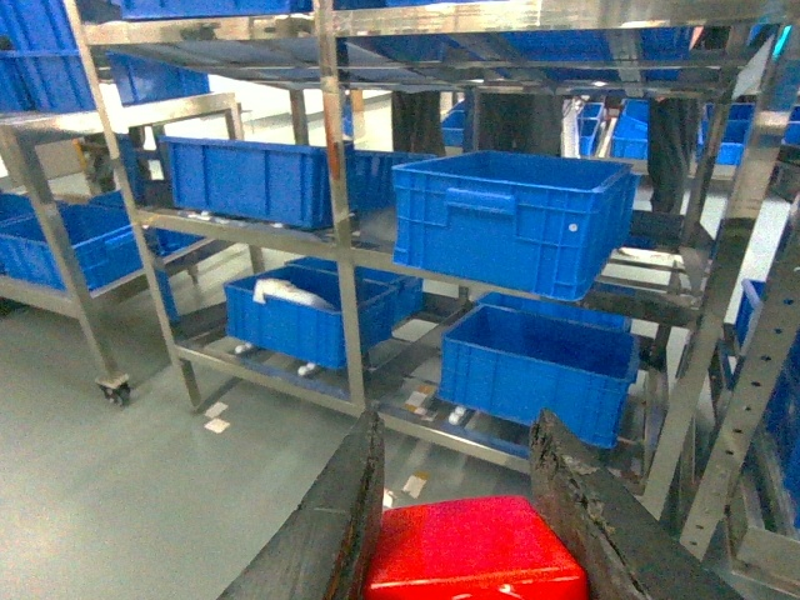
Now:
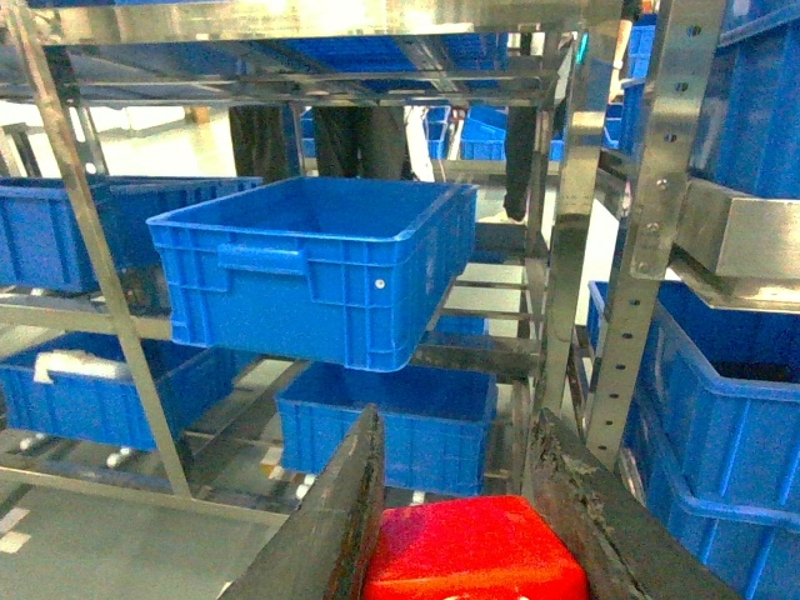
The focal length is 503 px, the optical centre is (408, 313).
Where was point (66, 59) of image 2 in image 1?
[345, 48]
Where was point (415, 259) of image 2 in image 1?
[599, 215]
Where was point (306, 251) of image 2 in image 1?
[517, 197]
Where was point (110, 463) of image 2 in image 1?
[300, 372]
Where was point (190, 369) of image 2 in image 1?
[370, 306]
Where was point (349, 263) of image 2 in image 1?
[550, 208]
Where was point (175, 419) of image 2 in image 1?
[362, 339]
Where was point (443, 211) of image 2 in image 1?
[619, 184]
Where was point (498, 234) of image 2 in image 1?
[652, 222]
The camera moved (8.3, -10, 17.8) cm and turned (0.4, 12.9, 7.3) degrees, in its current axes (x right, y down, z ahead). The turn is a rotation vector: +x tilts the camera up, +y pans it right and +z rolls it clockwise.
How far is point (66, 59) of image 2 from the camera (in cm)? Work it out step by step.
Match in image 1: (345, 48)
Lens distortion: small
With the camera's turn undone = (345, 48) rotated by (-0.4, -12.9, -7.3) degrees = (189, 54)
Parallax in x = 189 - 66 = 123 px
Pixels from centre = 189 - 408 = -219 px
Depth = (focal length * move right - pixels from centre * move ahead) / parallax = (503 * 8.3 - (-219) * 17.8) / 123 = (4174.9 - (-3898.2)) / 123 = 8073.1 / 123 = 65.6 cm
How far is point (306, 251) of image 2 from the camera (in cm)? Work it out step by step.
Match in image 1: (517, 197)
Lens distortion: small
With the camera's turn undone = (517, 197) rotated by (-0.4, -12.9, -7.3) degrees = (387, 197)
Parallax in x = 387 - 306 = 81 px
Pixels from centre = 387 - 408 = -21 px
Depth = (focal length * move right - pixels from centre * move ahead) / parallax = (503 * 8.3 - (-21) * 17.8) / 81 = (4174.9 - (-373.8)) / 81 = 4548.7 / 81 = 56.2 cm
